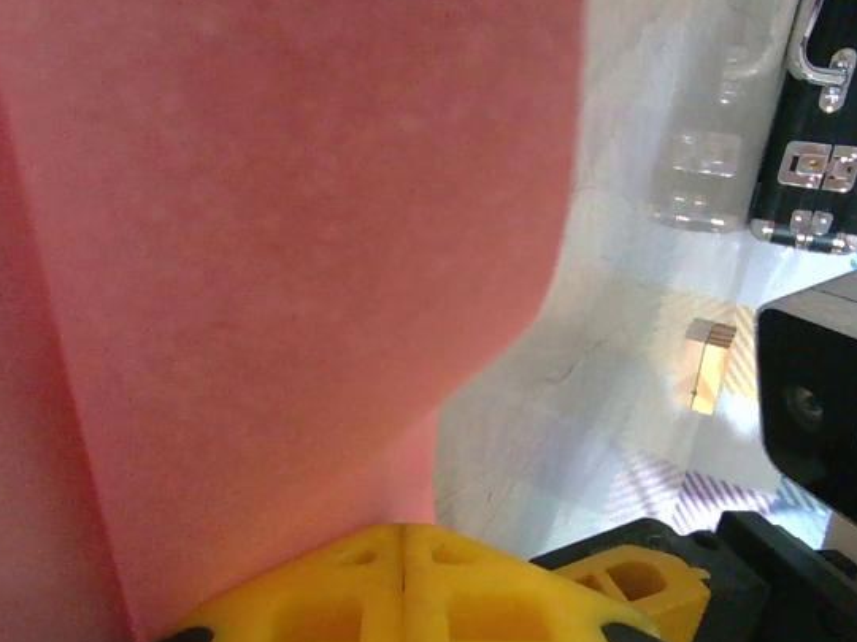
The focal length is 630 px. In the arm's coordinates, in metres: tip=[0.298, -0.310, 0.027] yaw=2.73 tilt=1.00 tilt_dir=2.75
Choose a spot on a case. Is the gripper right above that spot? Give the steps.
Case: pixel (835, 84)
Spot straight below the gripper: (356, 537)
Error right in the image ≈ 0.420 m
Error up in the image ≈ 0.044 m
Image right, in the arm's axes = (cos(yaw), sin(yaw)) = (cos(2.73), sin(2.73)) = (-0.916, 0.400)
Image up, in the arm's axes = (-sin(yaw), cos(yaw)) = (-0.400, -0.916)
Move = error right * image right + error up * image up = 0.420 * (-0.916, 0.400) + 0.044 * (-0.400, -0.916) = (-0.402, 0.128) m
New position = tip + move = (0.298, -0.310) + (-0.402, 0.128) = (-0.104, -0.182) m
Length of the move = sqrt((-0.402)^2 + 0.128^2) = 0.422 m
Lined up (within 0.02 m)? 0.422 >= 0.02, so no
